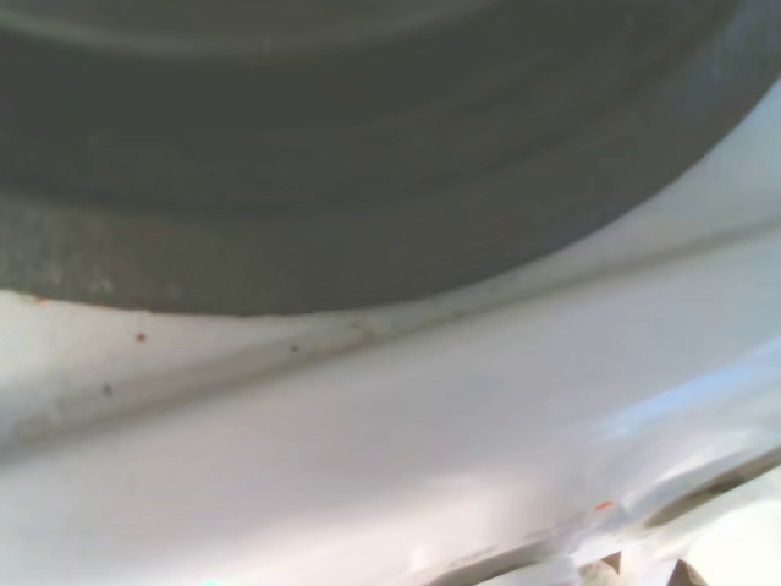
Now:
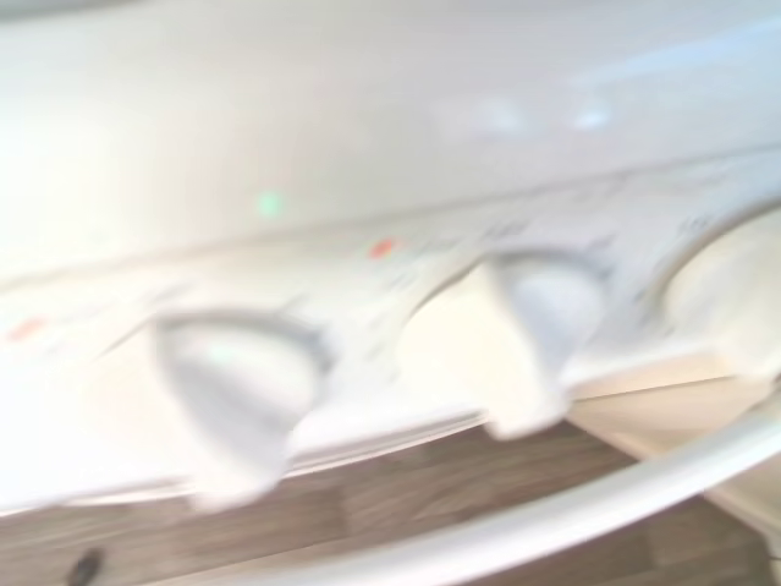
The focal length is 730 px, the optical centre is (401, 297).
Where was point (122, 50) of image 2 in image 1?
out of view
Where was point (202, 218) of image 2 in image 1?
out of view
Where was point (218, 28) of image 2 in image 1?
out of view
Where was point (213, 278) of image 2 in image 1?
out of view
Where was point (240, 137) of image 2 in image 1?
out of view
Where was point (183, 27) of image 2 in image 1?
out of view
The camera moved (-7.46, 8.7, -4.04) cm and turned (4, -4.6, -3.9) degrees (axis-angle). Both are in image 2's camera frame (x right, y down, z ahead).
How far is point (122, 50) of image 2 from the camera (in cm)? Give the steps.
Same point in image 1: out of view, so can't triangulate
Depth: about 11.2 cm
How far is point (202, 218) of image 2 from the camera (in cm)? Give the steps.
Same point in image 1: out of view, so can't triangulate
Depth: about 13.1 cm
